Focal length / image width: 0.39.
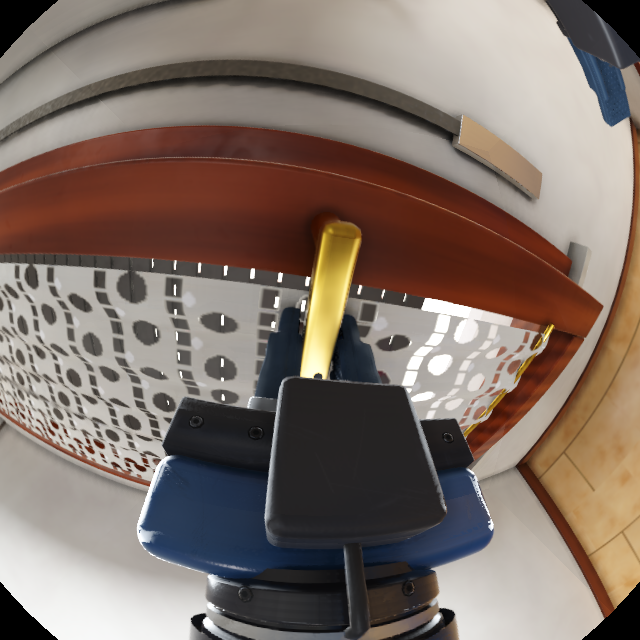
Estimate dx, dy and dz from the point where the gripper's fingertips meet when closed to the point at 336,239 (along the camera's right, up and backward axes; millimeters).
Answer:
(9, 38, 63)

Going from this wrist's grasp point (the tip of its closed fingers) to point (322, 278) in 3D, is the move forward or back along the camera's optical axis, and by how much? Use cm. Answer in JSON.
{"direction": "back", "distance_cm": 5.4}

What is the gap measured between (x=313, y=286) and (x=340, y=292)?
0.040 feet

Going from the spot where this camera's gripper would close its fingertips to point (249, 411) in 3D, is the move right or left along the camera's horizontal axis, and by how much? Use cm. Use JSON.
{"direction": "left", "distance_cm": 1.9}

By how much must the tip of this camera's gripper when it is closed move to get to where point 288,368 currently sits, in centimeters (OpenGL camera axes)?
(-1.1, -1.4, 5.5)

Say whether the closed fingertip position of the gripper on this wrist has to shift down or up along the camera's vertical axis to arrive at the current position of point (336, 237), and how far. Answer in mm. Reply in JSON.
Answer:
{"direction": "up", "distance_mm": 39}

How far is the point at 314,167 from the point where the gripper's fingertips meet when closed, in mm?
173

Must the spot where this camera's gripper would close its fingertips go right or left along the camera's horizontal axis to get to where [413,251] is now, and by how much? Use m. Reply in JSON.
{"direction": "right", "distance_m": 0.064}

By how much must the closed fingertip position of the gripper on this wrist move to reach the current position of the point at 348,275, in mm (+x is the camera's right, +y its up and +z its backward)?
(14, 25, 53)

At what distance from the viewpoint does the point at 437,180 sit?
23.8 cm

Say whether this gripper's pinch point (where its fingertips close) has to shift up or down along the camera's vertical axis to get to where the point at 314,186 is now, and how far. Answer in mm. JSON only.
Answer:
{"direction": "up", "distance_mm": 81}

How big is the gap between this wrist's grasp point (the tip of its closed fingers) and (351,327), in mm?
28

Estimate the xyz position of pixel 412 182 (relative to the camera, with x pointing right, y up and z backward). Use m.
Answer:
(0.104, 0.154, -0.237)

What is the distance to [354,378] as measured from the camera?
104 millimetres

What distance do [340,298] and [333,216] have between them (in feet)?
0.155

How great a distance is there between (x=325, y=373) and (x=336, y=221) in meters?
0.082

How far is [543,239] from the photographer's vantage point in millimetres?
285

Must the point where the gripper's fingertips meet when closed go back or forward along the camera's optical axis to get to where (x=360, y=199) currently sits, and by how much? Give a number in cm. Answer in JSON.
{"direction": "back", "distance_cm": 2.7}

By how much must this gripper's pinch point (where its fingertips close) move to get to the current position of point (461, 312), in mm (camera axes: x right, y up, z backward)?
(5634, 305, -8663)

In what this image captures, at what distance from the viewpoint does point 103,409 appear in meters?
0.215
